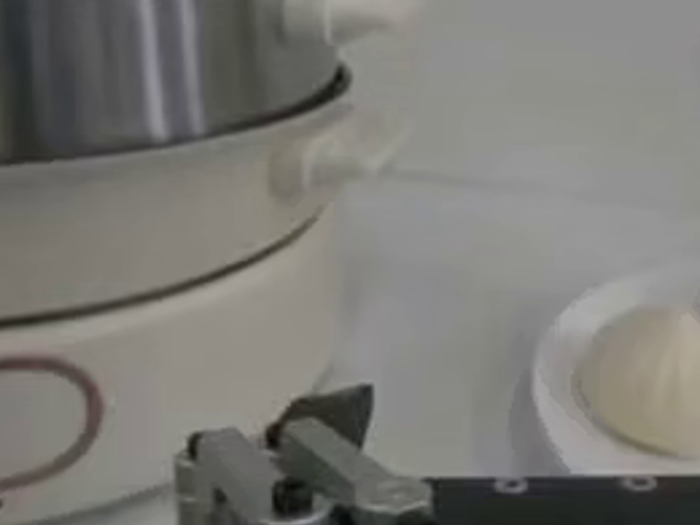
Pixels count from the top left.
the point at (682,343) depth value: 409 millimetres
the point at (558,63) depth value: 685 millimetres
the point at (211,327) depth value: 361 millimetres
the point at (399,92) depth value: 735 millimetres
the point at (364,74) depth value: 739 millimetres
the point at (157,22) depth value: 309 millimetres
